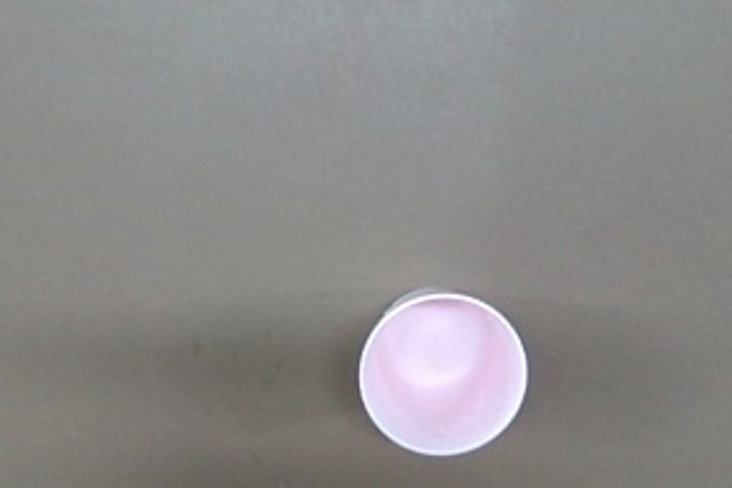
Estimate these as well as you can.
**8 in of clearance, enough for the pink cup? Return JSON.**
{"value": true}

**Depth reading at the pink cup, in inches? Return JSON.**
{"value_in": 20.2}

